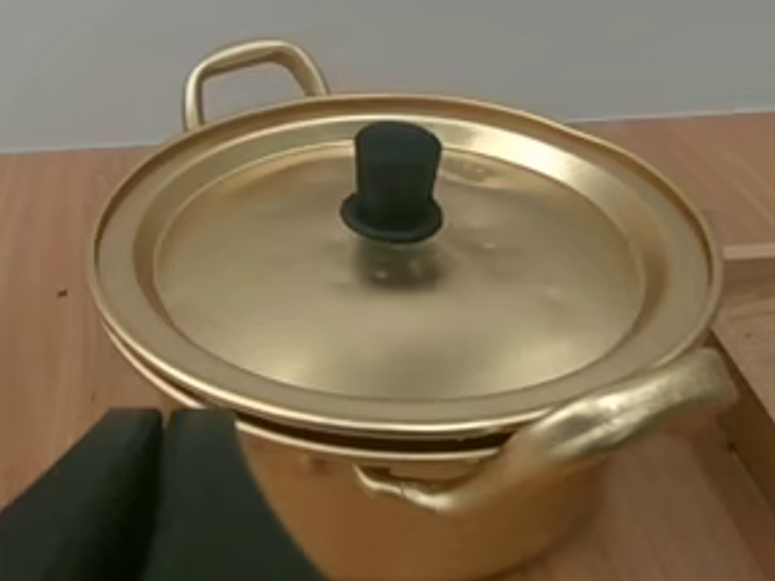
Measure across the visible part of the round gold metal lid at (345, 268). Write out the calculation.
Actual size ≈ 16.3 cm
Edges: (92, 268), (717, 268)
Apparent size = 717 − 92 = 625 px
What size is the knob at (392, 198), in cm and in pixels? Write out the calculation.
Actual size ≈ 3.2 cm
Edges: (392, 122), (392, 243)
Apparent size = 243 − 122 = 121 px
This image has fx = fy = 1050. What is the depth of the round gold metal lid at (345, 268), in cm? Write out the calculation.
Depth = focal length × actual size ÷ apparent size = 1050 × 16.3 ÷ 625 = 27.4 cm
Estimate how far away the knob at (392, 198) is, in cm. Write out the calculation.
Depth = focal length × actual size ÷ apparent size = 1050 × 3.2 ÷ 121 = 27.8 cm
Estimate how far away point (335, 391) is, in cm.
23.5
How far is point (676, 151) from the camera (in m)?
0.480
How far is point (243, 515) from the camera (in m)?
0.097
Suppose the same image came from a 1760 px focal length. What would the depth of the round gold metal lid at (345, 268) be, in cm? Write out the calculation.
Depth = focal length × actual size ÷ apparent size = 1760 × 16.3 ÷ 625 = 45.9 cm
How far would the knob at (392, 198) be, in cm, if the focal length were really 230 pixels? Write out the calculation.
Depth = focal length × actual size ÷ apparent size = 230 × 3.2 ÷ 121 = 6.1 cm
